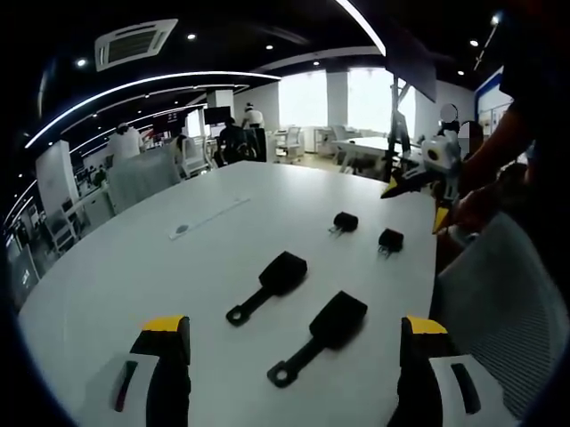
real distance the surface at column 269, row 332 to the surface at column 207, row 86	6466 mm
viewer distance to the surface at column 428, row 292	262 mm
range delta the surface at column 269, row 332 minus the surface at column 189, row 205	-388 mm
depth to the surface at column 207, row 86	4131 mm
